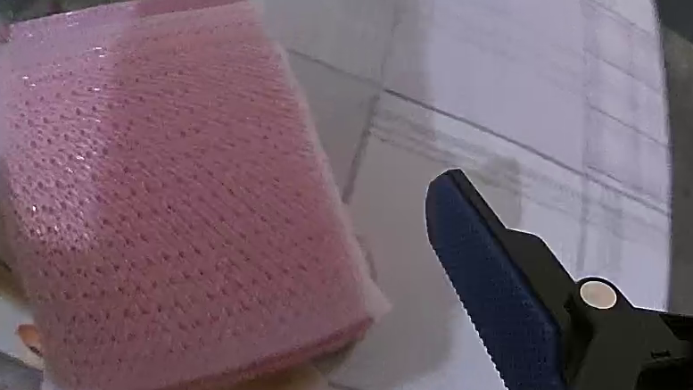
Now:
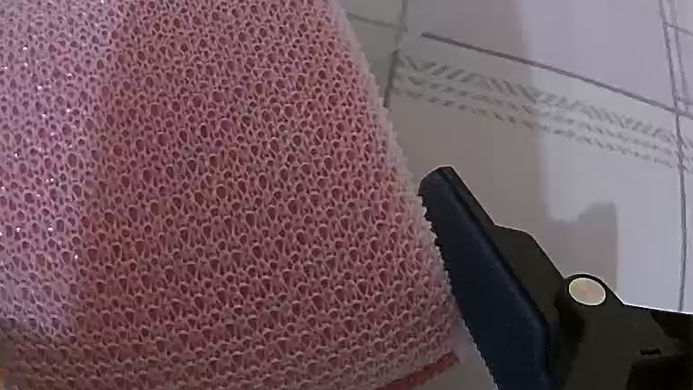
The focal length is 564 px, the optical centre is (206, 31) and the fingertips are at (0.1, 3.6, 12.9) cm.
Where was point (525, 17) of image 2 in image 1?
[473, 85]
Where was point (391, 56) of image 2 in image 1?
[364, 106]
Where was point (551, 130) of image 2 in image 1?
[480, 179]
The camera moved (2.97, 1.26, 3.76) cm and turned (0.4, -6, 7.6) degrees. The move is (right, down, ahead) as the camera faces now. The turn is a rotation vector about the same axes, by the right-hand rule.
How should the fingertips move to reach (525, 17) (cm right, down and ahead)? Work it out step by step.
In image 1: (473, 85)
Lens distortion: too large to triangulate
Depth: about 16.1 cm
Right of the camera: about 10.3 cm
Down from the camera: about -0.5 cm
Offset = (right, down, depth) - fingertips = (10.3, -0.5, 16.1) - (0.1, 3.6, 12.9) = (10.2, -4.1, 3.2) cm
Is that point where the fingertips would close? no
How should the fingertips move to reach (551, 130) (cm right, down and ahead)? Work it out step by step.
In image 1: (480, 179)
Lens distortion: too large to triangulate
Depth: about 14.1 cm
Right of the camera: about 10.1 cm
Down from the camera: about 2.9 cm
Offset = (right, down, depth) - fingertips = (10.1, 2.9, 14.1) - (0.1, 3.6, 12.9) = (10.0, -0.7, 1.2) cm
Is that point where the fingertips would close? no
